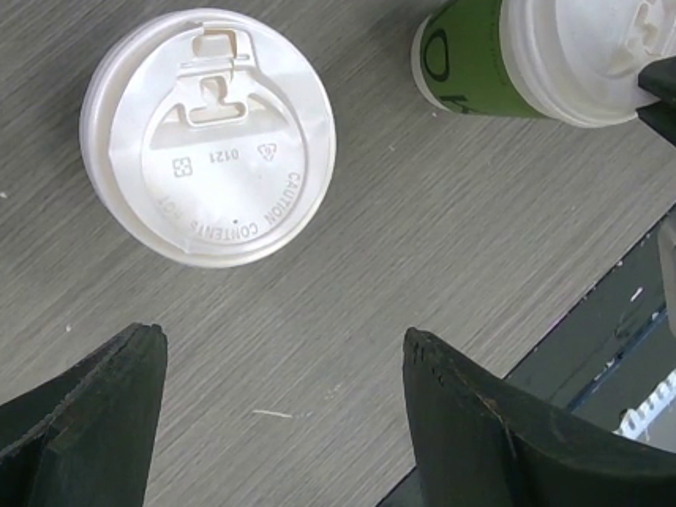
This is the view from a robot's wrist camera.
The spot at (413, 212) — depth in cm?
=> 37.8
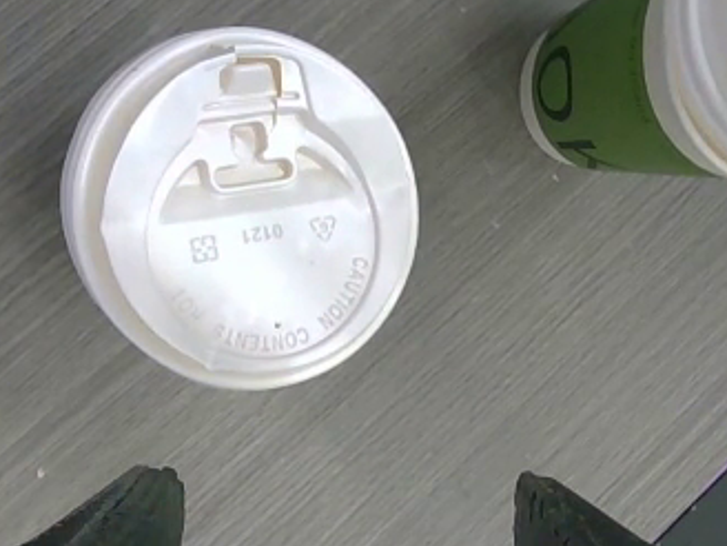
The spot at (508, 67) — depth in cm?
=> 36.8
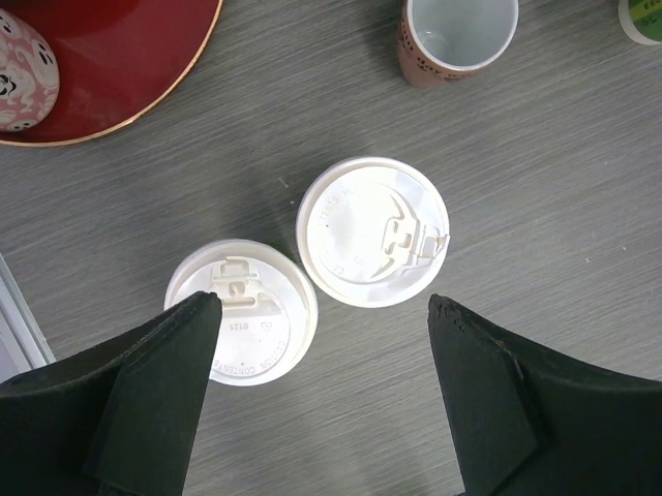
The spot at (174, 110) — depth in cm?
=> 32.7
